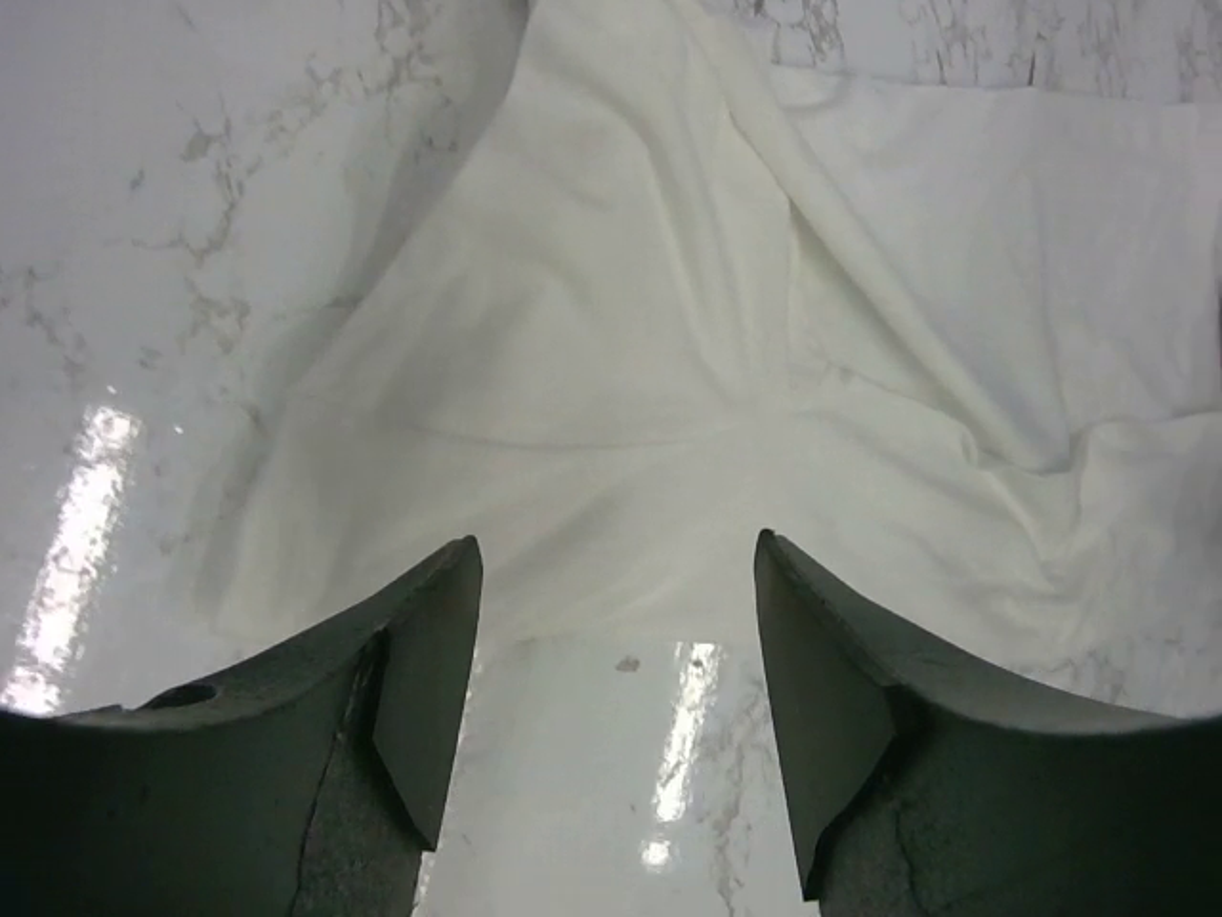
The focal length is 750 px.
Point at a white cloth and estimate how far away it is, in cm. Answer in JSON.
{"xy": [718, 297], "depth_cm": 32.6}
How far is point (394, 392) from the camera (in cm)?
26.4
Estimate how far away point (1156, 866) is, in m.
0.043
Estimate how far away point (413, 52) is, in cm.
26.6
